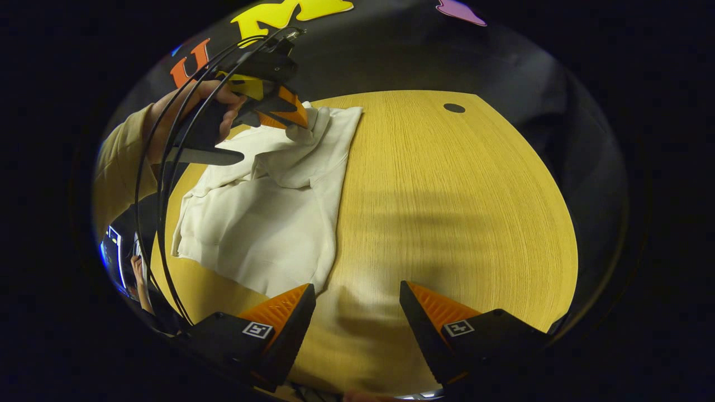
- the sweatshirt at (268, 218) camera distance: 9 inches
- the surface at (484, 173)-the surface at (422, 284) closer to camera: The surface at (422, 284)
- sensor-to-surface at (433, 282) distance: 6 inches
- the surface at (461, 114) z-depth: 12 inches
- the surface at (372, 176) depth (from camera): 10 inches
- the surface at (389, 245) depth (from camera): 8 inches
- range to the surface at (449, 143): 10 inches
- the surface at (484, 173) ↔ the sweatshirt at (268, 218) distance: 13 inches
